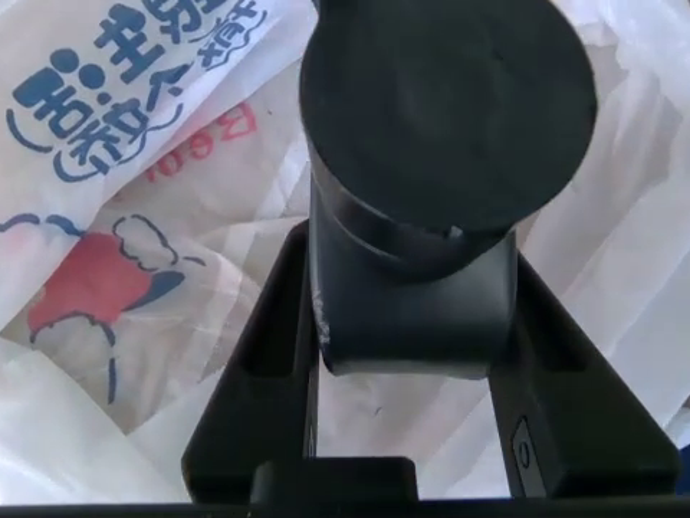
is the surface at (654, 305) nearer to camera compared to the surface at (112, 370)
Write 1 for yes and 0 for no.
1
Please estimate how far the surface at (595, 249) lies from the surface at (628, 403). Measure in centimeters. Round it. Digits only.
7
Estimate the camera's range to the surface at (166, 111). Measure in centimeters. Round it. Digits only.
18
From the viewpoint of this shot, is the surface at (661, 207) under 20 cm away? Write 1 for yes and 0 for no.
1
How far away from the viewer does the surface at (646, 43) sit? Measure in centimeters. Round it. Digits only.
14
